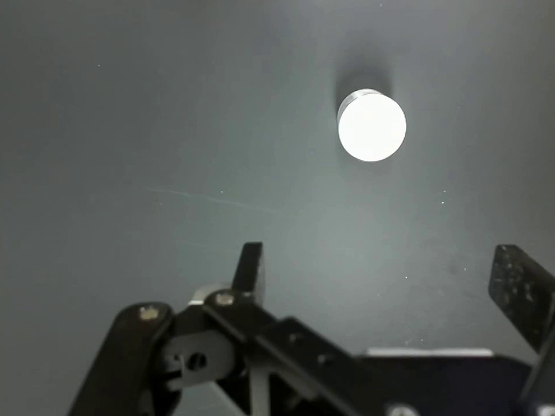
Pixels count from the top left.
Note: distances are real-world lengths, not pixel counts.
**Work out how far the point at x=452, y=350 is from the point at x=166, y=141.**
41 cm

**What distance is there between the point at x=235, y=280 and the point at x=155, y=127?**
36 cm

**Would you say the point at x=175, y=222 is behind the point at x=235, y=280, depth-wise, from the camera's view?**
yes

